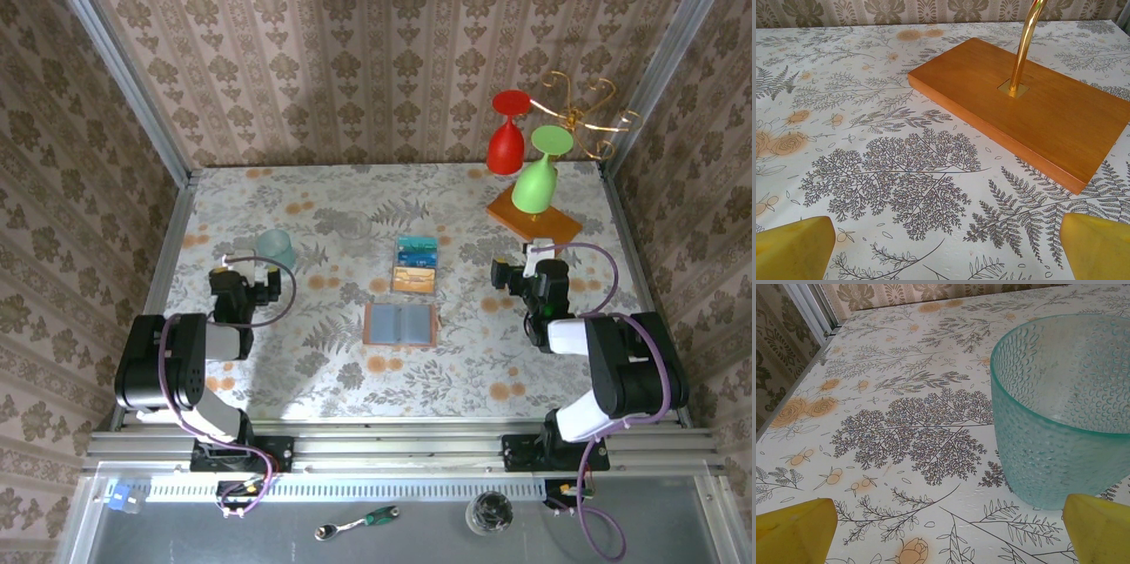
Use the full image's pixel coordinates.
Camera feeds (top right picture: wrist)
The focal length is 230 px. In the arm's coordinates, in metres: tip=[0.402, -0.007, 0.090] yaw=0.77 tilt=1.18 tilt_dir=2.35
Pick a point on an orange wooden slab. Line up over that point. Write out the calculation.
Orange wooden slab: at (1030, 105)
Going straight down, the gripper lands at: (950, 271)
Gap right in the image ≈ 0.084 m
Gap up in the image ≈ 0.140 m
Image right, in the arm's axes = (cos(yaw), sin(yaw)) = (cos(0.77), sin(0.77)) = (0.718, 0.696)
Image up, in the arm's axes = (-sin(yaw), cos(yaw)) = (-0.696, 0.718)
Move = gap right × image right + gap up × image up = 0.084 × (0.718, 0.696) + 0.140 × (-0.696, 0.718) = (-0.037, 0.159) m
New position = tip + move = (0.402, -0.007) + (-0.037, 0.159) = (0.365, 0.152) m
Distance to move = √((-0.037)² + 0.159²) = 0.163 m
Already lined up (within 0.02 m)? 0.163 ≥ 0.02, so no
